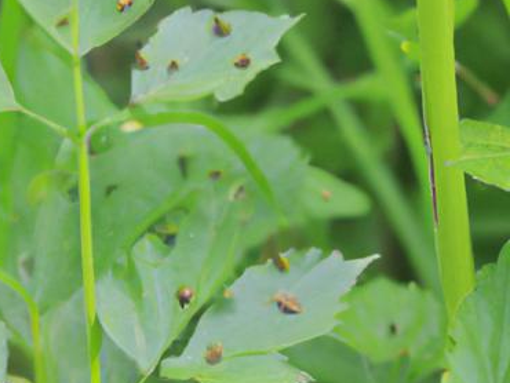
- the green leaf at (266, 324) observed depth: 49.6cm
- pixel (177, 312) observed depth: 50.8cm
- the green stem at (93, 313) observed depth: 49.9cm
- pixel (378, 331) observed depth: 60.8cm
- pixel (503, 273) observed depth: 50.5cm
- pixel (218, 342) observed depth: 49.6cm
